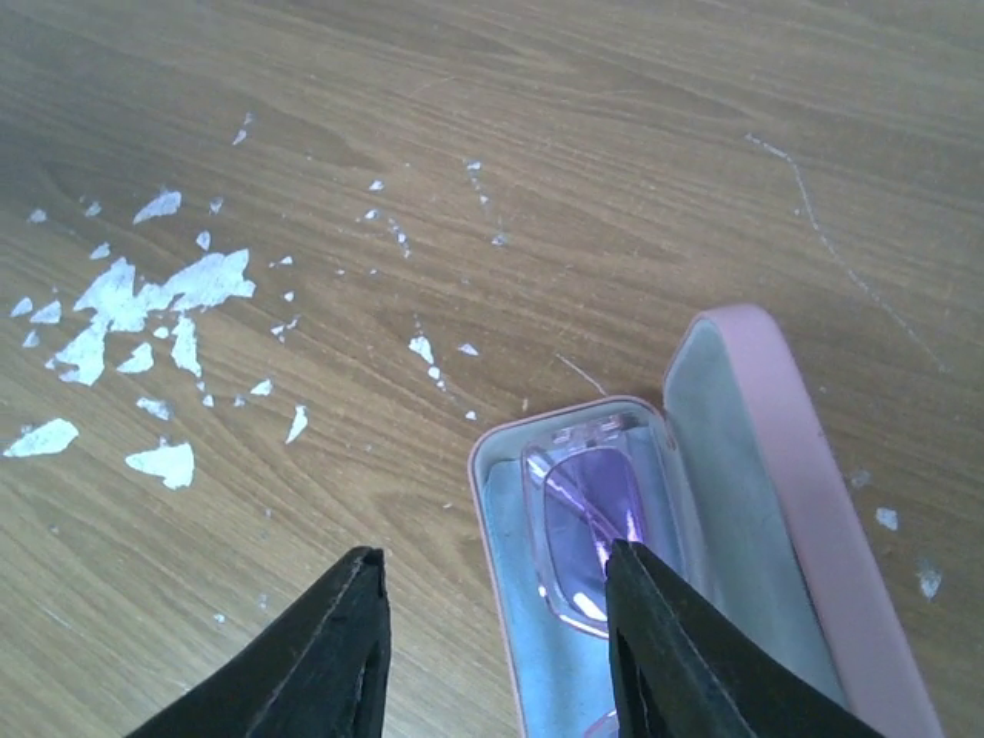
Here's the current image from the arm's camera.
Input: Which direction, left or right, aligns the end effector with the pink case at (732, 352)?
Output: right
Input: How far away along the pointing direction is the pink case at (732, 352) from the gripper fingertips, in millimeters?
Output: around 51 mm
